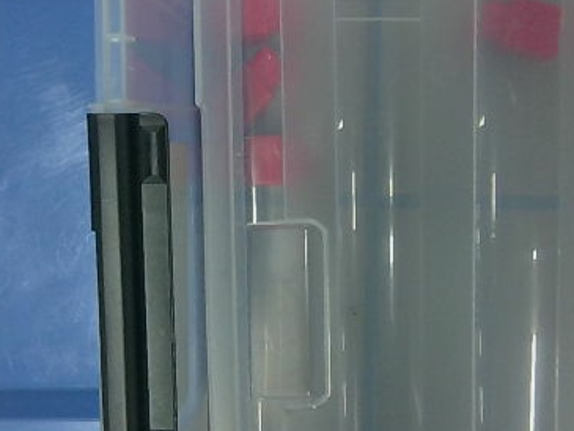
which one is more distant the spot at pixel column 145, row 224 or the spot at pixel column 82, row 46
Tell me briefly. The spot at pixel column 82, row 46 lies farther out.
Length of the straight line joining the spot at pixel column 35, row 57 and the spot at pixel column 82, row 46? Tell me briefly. I'd say 3.2 cm.
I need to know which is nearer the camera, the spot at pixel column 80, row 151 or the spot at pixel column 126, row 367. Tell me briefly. Pretty sure it's the spot at pixel column 126, row 367.
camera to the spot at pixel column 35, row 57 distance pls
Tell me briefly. Depth: 47.9 cm.
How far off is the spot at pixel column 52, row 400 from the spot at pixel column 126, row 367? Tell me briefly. 20.9 cm
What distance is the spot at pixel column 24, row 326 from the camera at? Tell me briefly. Around 49.9 cm.
